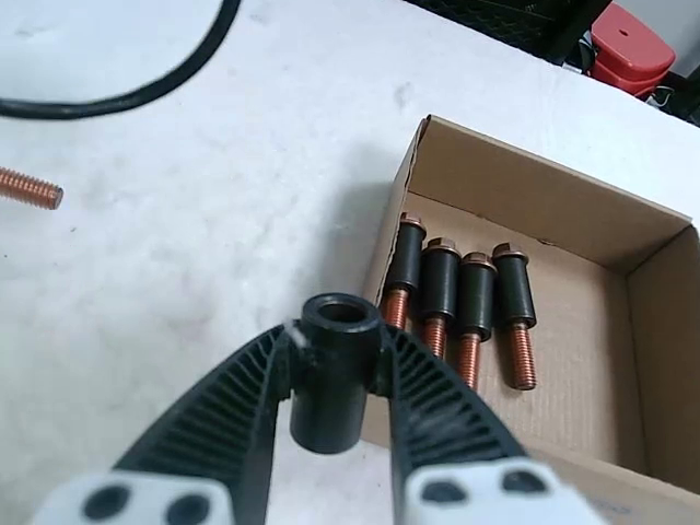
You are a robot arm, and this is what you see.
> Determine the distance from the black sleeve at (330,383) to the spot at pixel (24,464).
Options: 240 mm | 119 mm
119 mm
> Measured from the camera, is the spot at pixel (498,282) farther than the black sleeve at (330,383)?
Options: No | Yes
Yes
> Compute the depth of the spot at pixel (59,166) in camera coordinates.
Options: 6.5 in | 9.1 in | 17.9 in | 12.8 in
9.1 in
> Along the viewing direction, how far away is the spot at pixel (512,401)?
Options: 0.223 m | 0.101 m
0.223 m
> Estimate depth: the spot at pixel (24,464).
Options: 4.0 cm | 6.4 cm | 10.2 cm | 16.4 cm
16.4 cm
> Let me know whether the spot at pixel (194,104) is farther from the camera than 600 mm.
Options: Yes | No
No
